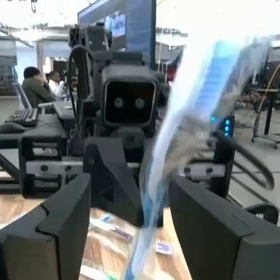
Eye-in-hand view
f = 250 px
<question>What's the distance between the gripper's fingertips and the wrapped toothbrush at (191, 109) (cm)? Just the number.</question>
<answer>4.0</answer>
